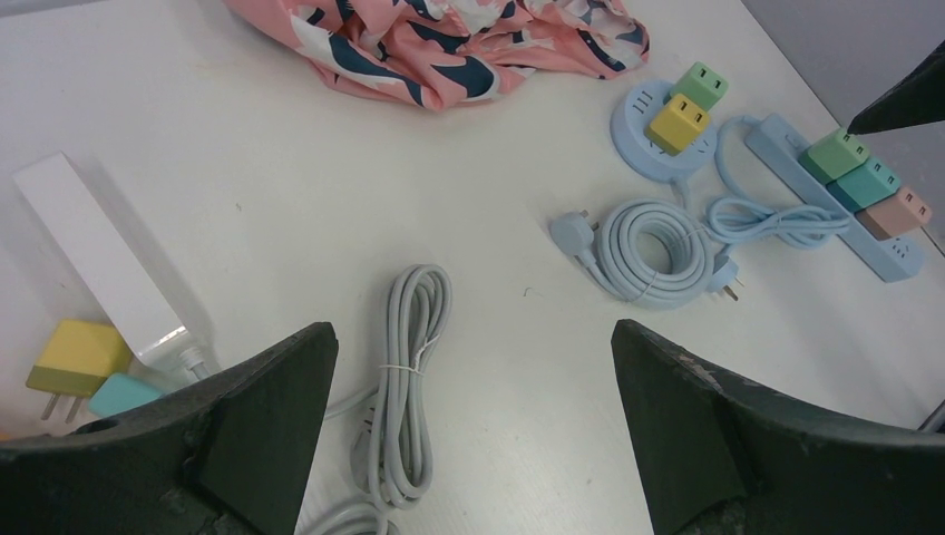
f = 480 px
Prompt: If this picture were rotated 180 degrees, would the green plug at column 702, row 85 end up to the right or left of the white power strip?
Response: left

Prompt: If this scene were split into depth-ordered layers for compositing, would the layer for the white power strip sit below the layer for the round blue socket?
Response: no

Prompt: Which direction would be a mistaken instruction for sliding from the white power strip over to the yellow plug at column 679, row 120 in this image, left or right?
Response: left

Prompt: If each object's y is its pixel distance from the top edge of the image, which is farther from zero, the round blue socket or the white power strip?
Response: the white power strip

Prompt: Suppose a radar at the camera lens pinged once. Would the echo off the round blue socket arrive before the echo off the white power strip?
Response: no

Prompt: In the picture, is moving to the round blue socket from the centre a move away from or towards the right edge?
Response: towards

